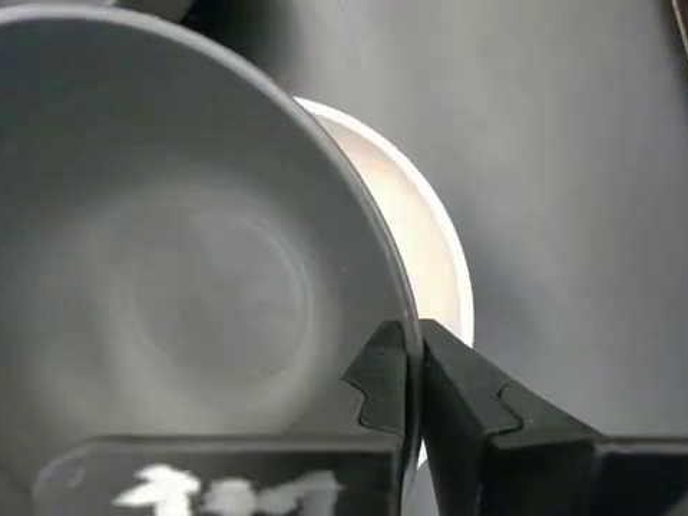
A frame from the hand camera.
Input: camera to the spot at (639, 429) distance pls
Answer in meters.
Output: 0.205
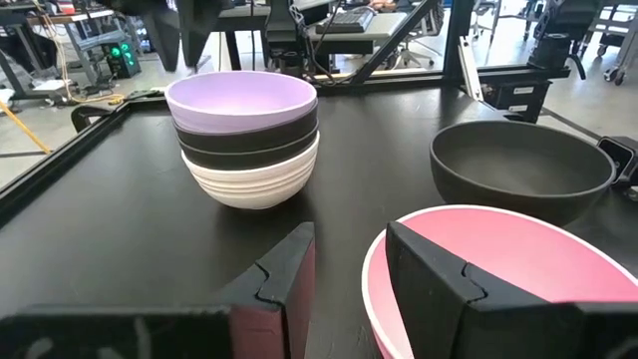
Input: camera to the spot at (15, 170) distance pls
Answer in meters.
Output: 2.282
